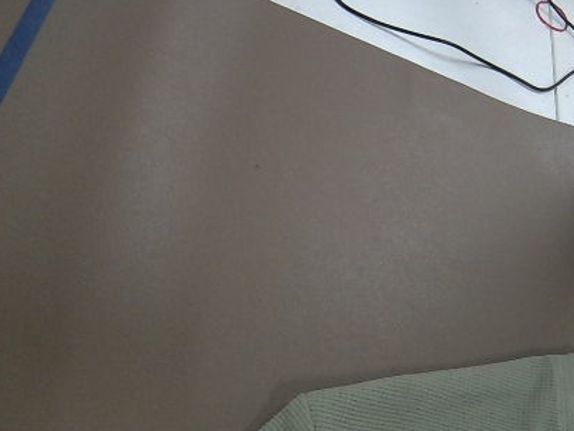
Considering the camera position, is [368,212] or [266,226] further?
[368,212]

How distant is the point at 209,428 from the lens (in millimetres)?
263

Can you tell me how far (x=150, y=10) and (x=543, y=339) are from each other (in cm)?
27.2

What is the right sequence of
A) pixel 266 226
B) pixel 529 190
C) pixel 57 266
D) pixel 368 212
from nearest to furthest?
1. pixel 57 266
2. pixel 266 226
3. pixel 368 212
4. pixel 529 190

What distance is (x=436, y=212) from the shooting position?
1.175 feet

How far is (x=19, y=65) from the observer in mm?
313

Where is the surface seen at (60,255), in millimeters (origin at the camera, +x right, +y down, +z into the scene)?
(-92, 16, 277)

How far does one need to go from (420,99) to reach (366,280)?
134 mm

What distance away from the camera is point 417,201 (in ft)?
1.17

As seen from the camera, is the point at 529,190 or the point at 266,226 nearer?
the point at 266,226

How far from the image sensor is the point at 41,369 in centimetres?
25.4

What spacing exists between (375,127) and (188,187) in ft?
0.39

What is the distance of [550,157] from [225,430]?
275 millimetres

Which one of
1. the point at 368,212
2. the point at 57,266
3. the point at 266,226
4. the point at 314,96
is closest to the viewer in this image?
the point at 57,266

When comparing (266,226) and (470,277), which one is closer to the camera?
(266,226)

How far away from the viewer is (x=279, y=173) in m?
0.33

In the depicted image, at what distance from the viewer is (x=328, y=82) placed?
0.38 m

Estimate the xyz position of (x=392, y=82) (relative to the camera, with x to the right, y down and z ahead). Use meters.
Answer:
(0.064, -0.080, 0.395)

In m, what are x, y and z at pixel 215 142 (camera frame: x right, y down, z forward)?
(-0.035, -0.036, 0.330)

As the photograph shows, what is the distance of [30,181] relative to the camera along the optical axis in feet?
0.94

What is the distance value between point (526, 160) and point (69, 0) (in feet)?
0.90

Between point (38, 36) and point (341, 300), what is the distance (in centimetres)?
19.0

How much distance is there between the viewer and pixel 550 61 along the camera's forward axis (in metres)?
0.65
